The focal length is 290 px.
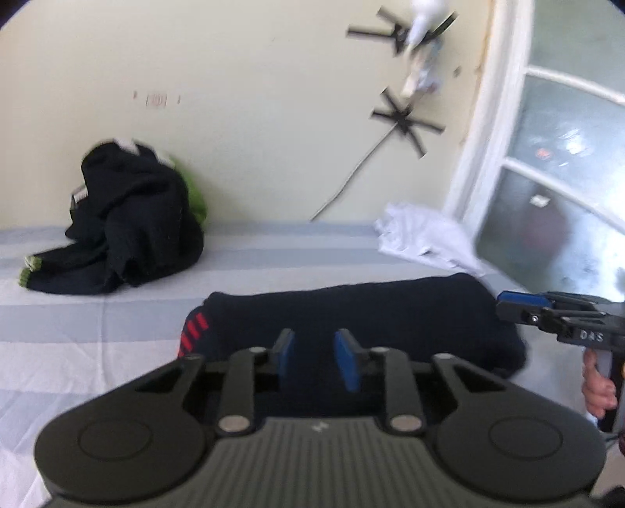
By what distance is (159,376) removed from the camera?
7.7cm

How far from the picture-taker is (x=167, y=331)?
244mm

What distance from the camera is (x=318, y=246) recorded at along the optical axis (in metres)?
0.459

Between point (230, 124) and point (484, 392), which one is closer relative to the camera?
point (484, 392)

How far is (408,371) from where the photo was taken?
8.3 centimetres

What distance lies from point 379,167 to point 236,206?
31.3cm

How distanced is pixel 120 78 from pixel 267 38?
0.831 feet

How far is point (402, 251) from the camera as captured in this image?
498 mm

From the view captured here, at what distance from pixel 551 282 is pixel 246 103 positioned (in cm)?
70.8

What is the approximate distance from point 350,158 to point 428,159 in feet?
0.703

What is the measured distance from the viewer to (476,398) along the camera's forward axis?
0.210ft

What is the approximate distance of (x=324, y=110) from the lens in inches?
19.38

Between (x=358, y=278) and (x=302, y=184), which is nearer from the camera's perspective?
(x=358, y=278)

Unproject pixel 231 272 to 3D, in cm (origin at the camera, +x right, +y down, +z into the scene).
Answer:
(-10.6, 0.2, 34.6)

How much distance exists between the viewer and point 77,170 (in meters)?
0.344

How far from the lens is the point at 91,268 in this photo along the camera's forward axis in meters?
0.275

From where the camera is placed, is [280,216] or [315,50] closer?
[315,50]

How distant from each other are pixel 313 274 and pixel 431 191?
1.555 feet

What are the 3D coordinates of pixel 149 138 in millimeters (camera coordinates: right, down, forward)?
(-278, -217, 389)

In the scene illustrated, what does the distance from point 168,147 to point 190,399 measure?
472 mm

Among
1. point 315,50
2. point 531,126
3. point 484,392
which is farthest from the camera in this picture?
point 531,126

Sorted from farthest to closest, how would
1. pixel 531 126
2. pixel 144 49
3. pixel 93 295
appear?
pixel 531 126 > pixel 144 49 > pixel 93 295

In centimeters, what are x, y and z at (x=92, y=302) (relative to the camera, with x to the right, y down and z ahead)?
(-24.1, 3.3, 24.3)
